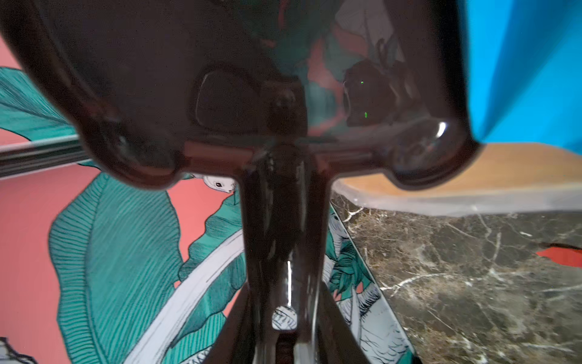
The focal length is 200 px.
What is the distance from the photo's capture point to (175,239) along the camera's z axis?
0.417m

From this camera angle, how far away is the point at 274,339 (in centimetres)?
6.3

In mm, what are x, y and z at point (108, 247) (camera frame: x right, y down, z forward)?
(-321, 122, 371)

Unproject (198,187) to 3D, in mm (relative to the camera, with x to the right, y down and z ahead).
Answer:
(-205, 26, 482)

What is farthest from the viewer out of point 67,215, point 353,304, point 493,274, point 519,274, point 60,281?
point 353,304

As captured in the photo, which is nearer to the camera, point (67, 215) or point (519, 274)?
point (519, 274)

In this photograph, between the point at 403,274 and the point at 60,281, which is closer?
the point at 60,281

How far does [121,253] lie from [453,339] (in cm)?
62.5

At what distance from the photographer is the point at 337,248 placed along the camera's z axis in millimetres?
551

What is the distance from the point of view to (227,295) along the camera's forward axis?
40.7 cm

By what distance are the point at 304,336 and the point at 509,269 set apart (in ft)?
1.246

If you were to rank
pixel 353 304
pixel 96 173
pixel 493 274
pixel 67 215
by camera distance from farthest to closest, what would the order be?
pixel 353 304 → pixel 96 173 → pixel 67 215 → pixel 493 274

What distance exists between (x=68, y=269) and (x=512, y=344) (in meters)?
0.702

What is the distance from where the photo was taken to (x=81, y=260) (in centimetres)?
34.9

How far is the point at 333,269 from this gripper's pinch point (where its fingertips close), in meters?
0.474

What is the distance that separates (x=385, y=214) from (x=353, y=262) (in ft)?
0.656

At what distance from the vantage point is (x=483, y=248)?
298 millimetres

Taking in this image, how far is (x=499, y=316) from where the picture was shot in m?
0.306

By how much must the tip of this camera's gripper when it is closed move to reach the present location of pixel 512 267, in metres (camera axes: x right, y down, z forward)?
(0.310, 0.065, 0.183)

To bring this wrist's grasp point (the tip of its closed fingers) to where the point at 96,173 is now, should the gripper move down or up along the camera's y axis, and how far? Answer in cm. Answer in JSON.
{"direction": "up", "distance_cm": 5.5}

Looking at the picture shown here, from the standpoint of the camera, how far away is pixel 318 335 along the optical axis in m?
0.062

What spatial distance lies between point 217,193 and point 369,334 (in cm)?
48.0

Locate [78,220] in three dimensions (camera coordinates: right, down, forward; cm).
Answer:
(-37.8, 7.5, 37.2)

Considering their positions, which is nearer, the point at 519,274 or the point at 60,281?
the point at 519,274

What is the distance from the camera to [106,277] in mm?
352

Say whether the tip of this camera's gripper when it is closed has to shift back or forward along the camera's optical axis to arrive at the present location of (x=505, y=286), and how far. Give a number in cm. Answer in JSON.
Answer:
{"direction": "forward", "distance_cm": 19.6}

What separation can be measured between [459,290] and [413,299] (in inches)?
3.91
